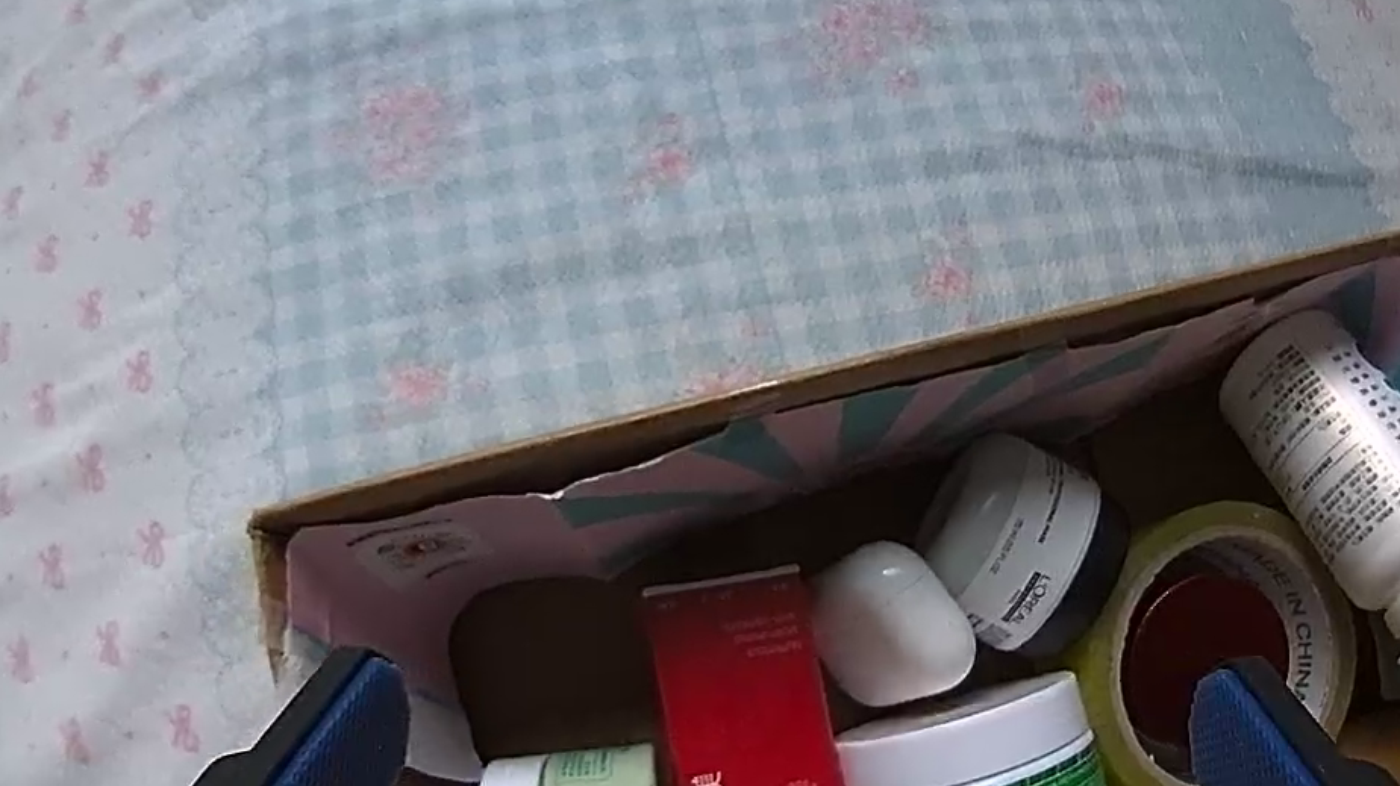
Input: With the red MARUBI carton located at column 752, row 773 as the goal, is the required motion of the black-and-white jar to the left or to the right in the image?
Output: left
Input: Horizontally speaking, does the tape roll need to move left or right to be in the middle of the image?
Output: left
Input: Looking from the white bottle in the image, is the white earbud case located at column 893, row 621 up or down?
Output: down
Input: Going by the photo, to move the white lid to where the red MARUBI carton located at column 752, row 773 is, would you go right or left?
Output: left
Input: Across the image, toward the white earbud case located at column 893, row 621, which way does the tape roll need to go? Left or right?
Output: left
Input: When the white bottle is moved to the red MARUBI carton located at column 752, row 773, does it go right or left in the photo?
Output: left
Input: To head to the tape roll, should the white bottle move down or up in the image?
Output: down
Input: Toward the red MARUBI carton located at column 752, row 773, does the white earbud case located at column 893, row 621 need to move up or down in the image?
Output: down
